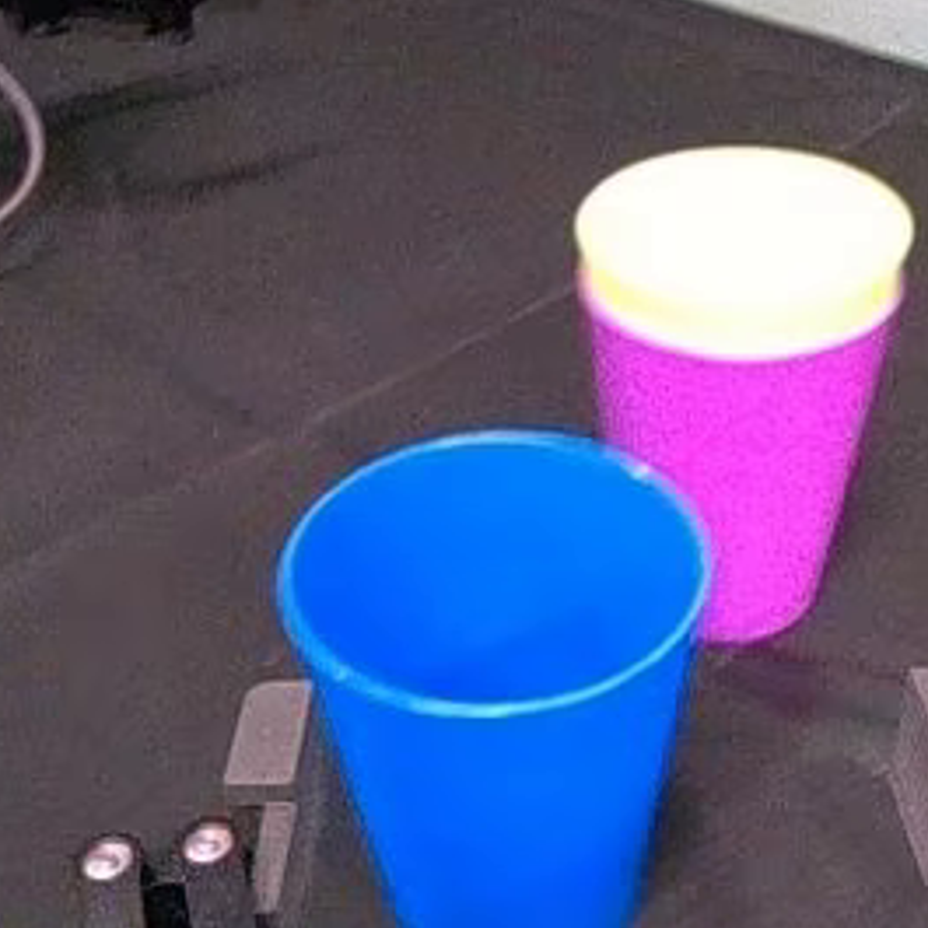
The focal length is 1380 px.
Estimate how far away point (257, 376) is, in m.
0.40
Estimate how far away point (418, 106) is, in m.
0.56
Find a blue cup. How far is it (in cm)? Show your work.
Position in the image: (488, 597)
Edge pixels: (440, 439), (626, 927)
Apparent size = sqrt((626 - 440)^2 + (927 - 439)^2) = 522 px
Real size ≈ 8.9 cm
Depth = focal length * real size / apparent size = 1380 * 8.9 / 522 = 23.5 cm
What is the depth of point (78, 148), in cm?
53.4
